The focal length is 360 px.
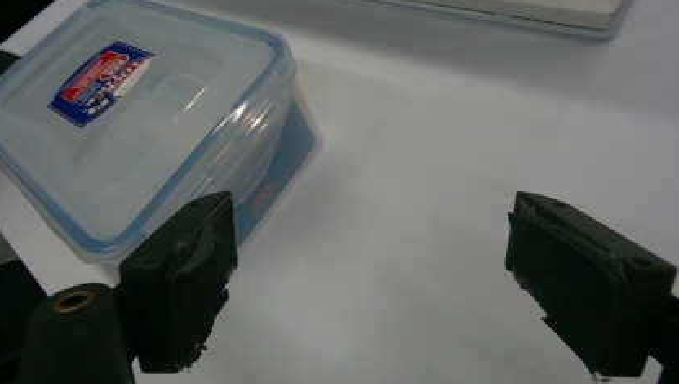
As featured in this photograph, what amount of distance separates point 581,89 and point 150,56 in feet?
0.737

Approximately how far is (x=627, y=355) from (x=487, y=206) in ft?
0.354

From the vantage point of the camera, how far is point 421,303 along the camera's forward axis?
15.8cm

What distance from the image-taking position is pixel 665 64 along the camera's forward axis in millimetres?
179

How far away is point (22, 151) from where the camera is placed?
174mm

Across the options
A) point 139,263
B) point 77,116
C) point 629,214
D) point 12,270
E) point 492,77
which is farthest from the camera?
point 12,270

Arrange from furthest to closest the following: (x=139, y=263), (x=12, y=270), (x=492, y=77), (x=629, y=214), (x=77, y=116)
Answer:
(x=12, y=270), (x=492, y=77), (x=77, y=116), (x=629, y=214), (x=139, y=263)

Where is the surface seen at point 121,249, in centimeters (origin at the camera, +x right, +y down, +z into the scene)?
(-8.1, 2.1, 13.2)

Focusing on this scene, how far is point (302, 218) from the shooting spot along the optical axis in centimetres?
19.5

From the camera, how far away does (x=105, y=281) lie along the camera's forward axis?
0.212m

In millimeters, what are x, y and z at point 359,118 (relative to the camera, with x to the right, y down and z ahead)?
(12, -45, 217)

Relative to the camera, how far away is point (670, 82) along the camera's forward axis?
174 mm

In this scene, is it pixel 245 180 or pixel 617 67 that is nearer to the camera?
pixel 245 180

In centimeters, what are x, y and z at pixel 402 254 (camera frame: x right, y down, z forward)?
(3.0, 3.0, 17.1)

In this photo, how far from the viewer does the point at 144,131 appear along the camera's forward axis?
15.6 centimetres

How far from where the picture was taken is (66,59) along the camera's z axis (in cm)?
20.5

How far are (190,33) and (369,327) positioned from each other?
0.556 feet

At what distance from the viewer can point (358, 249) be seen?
0.585 ft

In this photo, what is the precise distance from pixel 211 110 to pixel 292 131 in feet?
0.176

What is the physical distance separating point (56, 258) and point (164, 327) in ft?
0.742

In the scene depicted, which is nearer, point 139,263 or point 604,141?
point 139,263

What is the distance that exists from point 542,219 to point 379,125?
136mm

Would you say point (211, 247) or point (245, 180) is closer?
point (211, 247)
